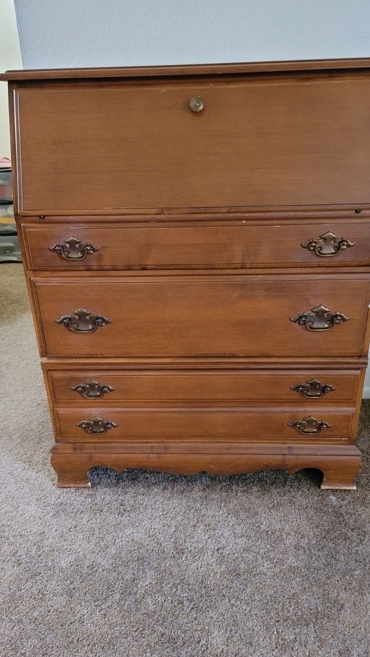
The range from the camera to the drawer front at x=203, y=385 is 123 cm.
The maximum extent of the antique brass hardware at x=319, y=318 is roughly 13 cm.
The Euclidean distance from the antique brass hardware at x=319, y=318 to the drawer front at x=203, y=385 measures 31 cm.
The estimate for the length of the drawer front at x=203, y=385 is 72 cm.
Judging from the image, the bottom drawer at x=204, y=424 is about 72 cm long.
